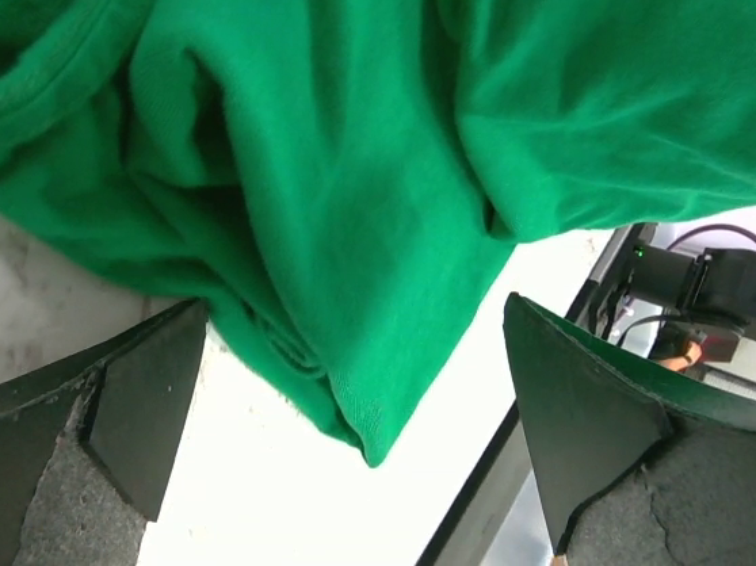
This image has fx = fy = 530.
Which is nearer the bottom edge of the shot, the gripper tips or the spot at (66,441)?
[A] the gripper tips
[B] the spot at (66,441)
[B] the spot at (66,441)
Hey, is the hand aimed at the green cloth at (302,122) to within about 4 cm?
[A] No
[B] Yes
[A] No
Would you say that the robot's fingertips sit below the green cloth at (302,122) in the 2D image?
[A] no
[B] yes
[B] yes
